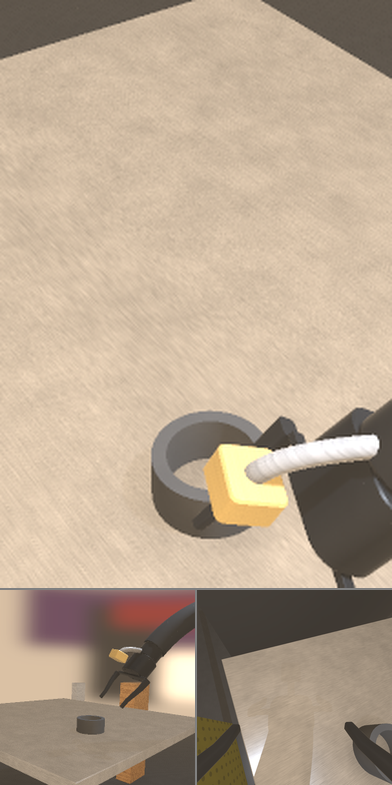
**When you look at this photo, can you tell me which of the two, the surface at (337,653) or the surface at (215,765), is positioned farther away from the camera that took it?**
The surface at (215,765).

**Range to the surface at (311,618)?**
49.9 centimetres.

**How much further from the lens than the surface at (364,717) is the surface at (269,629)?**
19.4 centimetres.

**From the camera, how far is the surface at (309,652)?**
32.2 centimetres.

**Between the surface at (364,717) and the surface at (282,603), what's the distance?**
44.7 centimetres.

